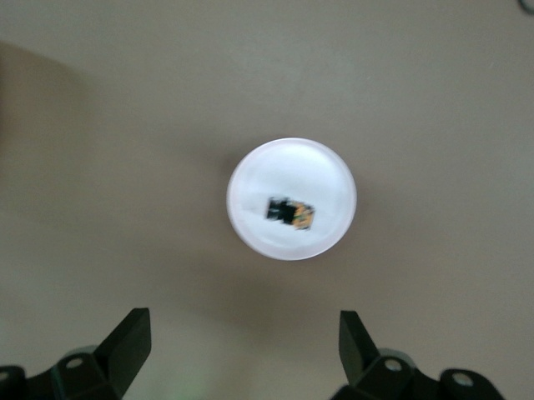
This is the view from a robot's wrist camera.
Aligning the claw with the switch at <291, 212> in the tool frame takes 0.046 m to the right and 0.007 m up.
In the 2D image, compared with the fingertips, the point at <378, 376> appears lower.
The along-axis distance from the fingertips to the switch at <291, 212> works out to 0.309 m.
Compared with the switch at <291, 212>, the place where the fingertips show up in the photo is lower.
